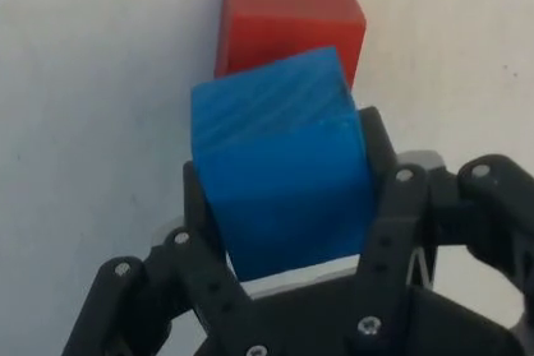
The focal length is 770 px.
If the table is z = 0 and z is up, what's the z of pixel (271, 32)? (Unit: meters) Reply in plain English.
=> Relative to the table, the height of pixel (271, 32) is 0.051 m.
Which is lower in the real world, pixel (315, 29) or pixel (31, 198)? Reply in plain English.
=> The one that's lower is pixel (31, 198).
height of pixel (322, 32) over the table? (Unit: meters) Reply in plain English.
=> Pixel (322, 32) is 0.051 m above the table.
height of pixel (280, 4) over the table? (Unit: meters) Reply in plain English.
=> Measured up from the table, pixel (280, 4) is at 0.038 m.
